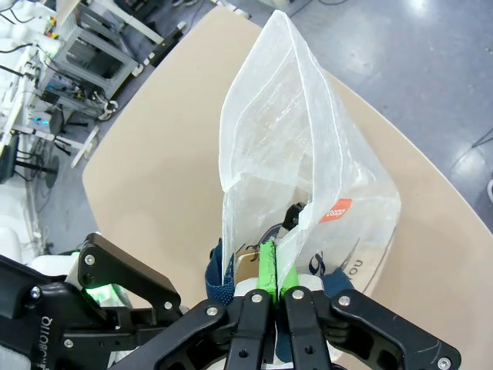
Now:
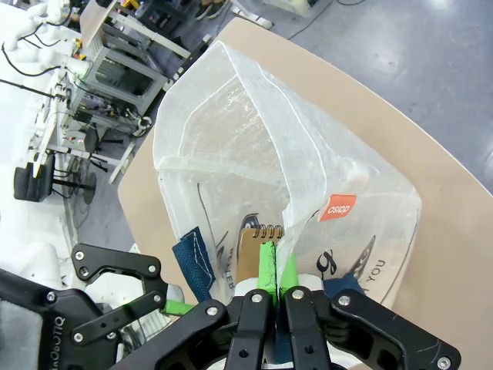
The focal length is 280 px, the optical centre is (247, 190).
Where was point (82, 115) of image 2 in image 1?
[49, 95]
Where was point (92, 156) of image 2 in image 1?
[56, 138]
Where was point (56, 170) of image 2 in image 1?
[19, 152]
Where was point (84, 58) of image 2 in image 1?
[56, 37]
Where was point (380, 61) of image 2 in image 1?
[355, 62]
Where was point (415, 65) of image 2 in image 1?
[390, 69]
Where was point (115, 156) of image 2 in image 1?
[79, 139]
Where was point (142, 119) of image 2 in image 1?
[109, 102]
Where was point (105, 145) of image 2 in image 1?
[69, 128]
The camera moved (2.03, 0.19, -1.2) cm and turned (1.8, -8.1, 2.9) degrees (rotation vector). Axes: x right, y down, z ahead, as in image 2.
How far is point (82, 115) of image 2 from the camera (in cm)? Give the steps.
Match in image 1: (49, 95)
Lens distortion: too large to triangulate
Depth ~ 205.2 cm
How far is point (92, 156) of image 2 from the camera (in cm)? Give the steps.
Match in image 1: (56, 138)
Lens distortion: too large to triangulate
Depth ~ 239.0 cm
